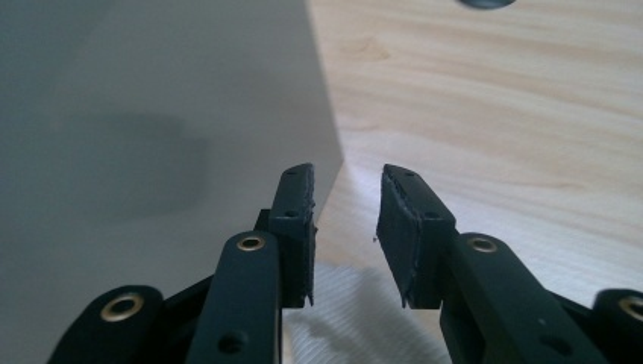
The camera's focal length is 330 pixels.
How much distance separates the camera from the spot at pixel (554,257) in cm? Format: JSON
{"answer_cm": 15.6}

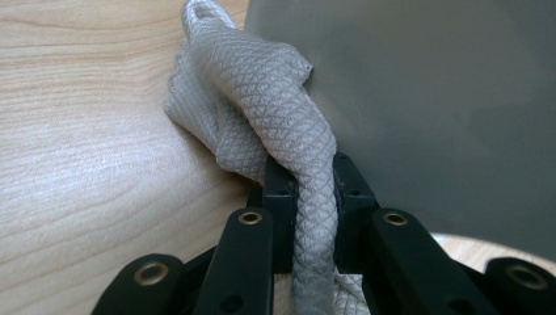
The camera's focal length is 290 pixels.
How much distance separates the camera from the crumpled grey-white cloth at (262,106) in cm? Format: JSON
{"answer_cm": 9.2}

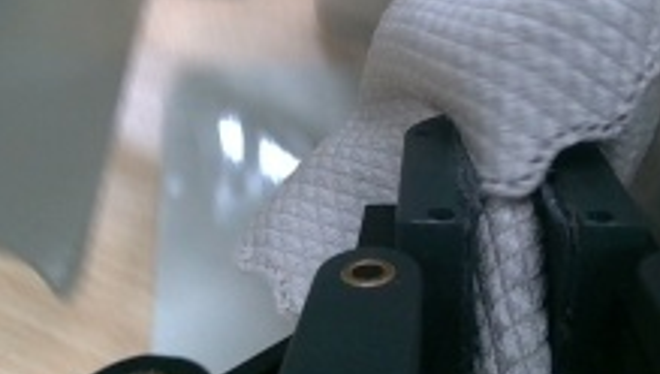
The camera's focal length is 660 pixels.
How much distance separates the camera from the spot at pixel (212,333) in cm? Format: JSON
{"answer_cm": 15.6}

